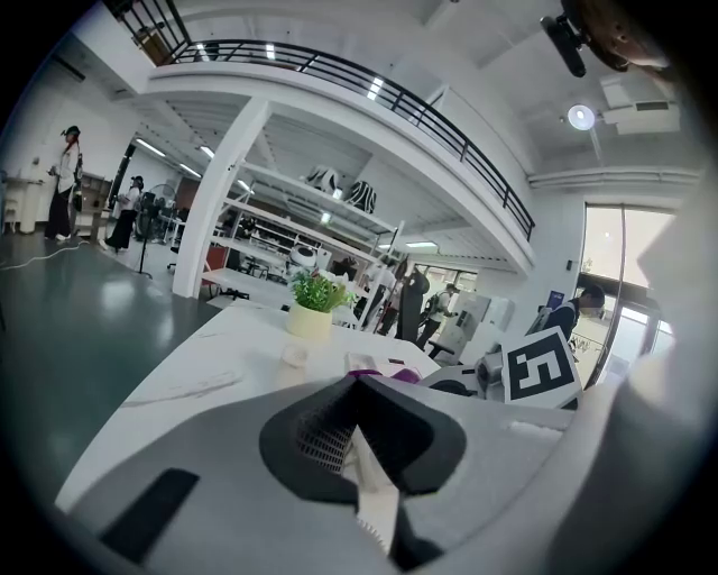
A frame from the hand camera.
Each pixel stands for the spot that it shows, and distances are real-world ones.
What's the straight distance from the point at (275, 402) over to the point at (481, 259)? No need to be exact. Say it as you would aloud.
Four hundred seventy-eight centimetres.
What's the straight distance from the point at (375, 341) over to the point at (312, 161)? No need to be exact. Say it as you would aloud.
Three hundred thirty-eight centimetres.
What's the straight distance from the point at (325, 240) over to the point at (203, 224)? No need to be exact. Say it as you would aloud.
One hundred twenty-seven centimetres.
Tell me how far into the scene the point at (203, 224) sits, measured from the camera. No need to be exact. Say it as you would aloud.
One hundred twenty-eight centimetres.
Quick one: depth of the point at (325, 240)? No need to be exact. Say it as you would aloud.
One hundred seventy-one centimetres.
Say the depth of the point at (291, 135). No need to be exact. Say it as you would aloud.
Two hundred one centimetres.
Which one is farther, camera-wise: the point at (312, 161) or the point at (375, 341)?
The point at (312, 161).
What's the depth of the point at (275, 402) in this frame? No need to be exact. Say it as you would aloud.
Six centimetres.
